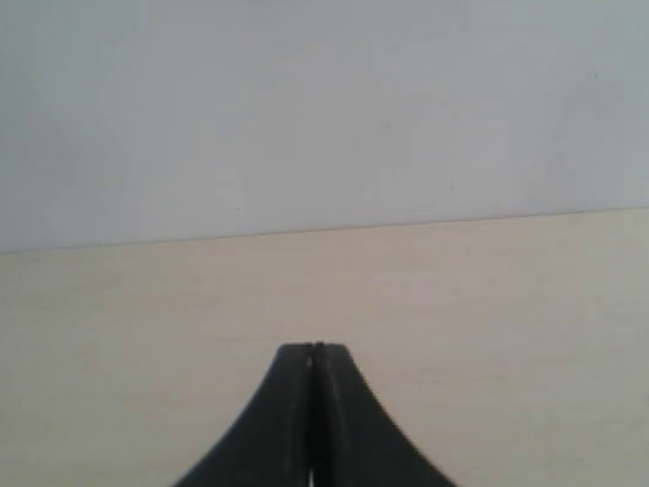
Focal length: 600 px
Estimate depth: the surface at (x=437, y=372).
(A) 43.8 inches (B) 18.0 inches (C) 28.1 inches
(B) 18.0 inches
Please report the distance between the lens and the surface at (x=507, y=296).
(A) 21.8 inches (B) 11.1 inches
(A) 21.8 inches
camera-to-surface at (x=249, y=250) minus camera-to-surface at (x=426, y=374)?
(A) 8.0 inches (B) 5.0 inches
(A) 8.0 inches
Find the distance between the surface at (x=467, y=168) and the camera.
(A) 48.9 inches (B) 26.6 inches
(B) 26.6 inches
Give me the depth of the surface at (x=159, y=276).
(A) 169.4 inches (B) 24.1 inches (C) 46.2 inches (D) 88.4 inches
(B) 24.1 inches
Report the point-to-point distance between the surface at (x=437, y=372) and the surface at (x=159, y=276).
(A) 12.0 inches (B) 5.7 inches (C) 25.1 inches (D) 52.7 inches
(A) 12.0 inches
